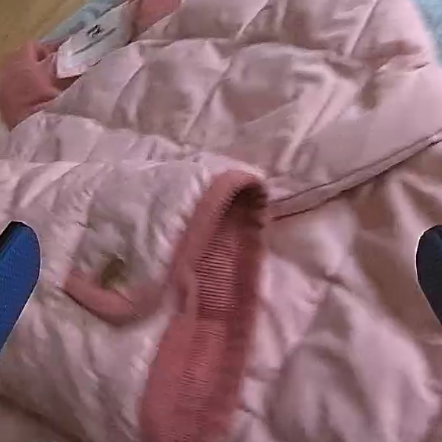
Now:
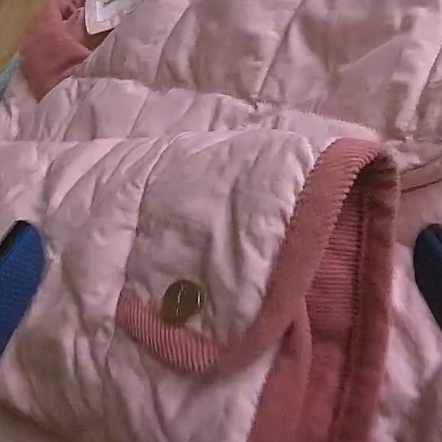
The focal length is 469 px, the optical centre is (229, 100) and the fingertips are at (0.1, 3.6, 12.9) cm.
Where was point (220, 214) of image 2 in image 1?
[143, 213]
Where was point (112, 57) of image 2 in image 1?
[77, 99]
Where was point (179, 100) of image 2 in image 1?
[127, 138]
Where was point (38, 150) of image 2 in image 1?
[10, 166]
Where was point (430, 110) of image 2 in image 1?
[302, 158]
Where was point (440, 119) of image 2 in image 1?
[307, 164]
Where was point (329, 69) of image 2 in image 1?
[237, 124]
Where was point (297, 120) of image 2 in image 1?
[209, 159]
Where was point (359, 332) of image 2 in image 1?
[236, 312]
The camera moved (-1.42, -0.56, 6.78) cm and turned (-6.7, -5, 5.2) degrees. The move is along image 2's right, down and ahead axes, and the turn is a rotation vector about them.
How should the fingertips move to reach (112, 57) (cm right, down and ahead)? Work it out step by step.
Match in image 1: (77, 99)
Lens distortion: small
With the camera's turn undone = (77, 99) rotated by (6.7, 5, -5.2) degrees = (118, 56)
Disparity in x = 118 - 112 = 6 px, too small to triangulate
Depth ≈ 28.4 cm
Right of the camera ≈ -7.3 cm
Down from the camera ≈ -2.7 cm
From the fingertips = (right, down, depth) - fingertips = (-7.3, -2.7, 28.4) - (0.1, 3.6, 12.9) = (-7.4, -6.3, 15.5) cm
Between the fingers? no
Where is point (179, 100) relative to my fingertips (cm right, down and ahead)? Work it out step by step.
Match in image 1: (127, 138)
Lens distortion: too large to triangulate
Depth ≈ 22.7 cm
Right of the camera = (x - centre x) × depth / focal length = (179 - 229) × 22.7 / 469 = -2.4 cm
Down from the camera = (y - centre y) × depth / focal length = (100 - 100) × 22.7 / 469 = 0.0 cm
From the fingertips = (right, down, depth) - fingertips = (-2.4, 0.0, 22.7) - (0.1, 3.6, 12.9) = (-2.5, -3.6, 9.8) cm
Between the fingers? no
